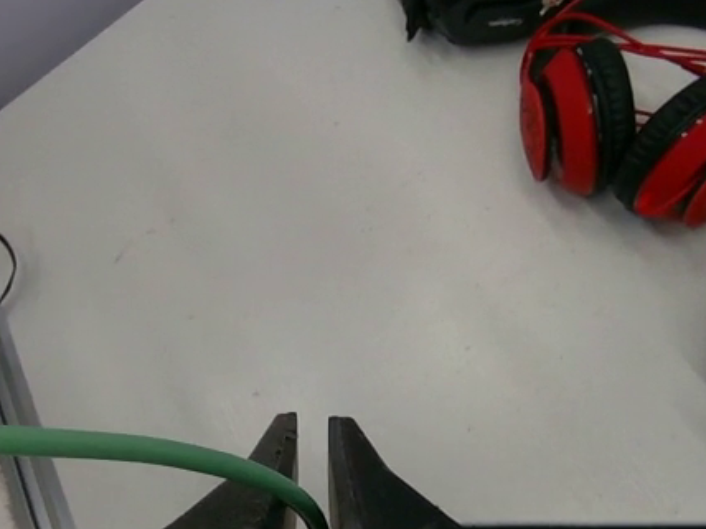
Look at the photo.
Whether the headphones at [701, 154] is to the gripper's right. yes
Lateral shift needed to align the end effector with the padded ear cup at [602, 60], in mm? right 160
